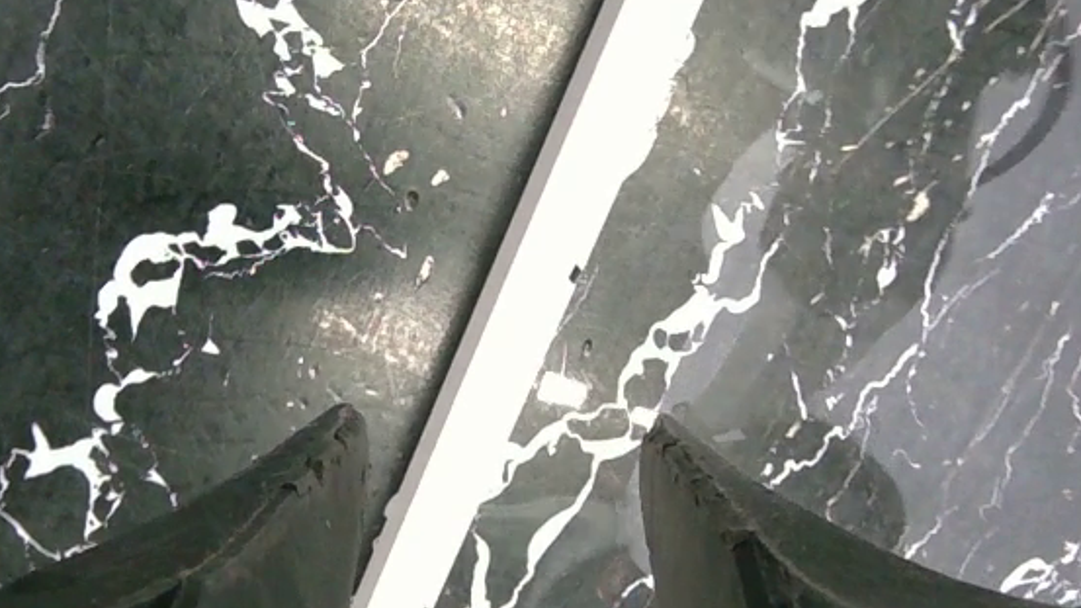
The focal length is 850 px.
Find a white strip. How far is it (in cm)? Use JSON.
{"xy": [612, 106], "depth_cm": 20.8}
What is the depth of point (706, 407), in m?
0.25
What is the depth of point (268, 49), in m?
0.19
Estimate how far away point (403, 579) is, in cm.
23.2
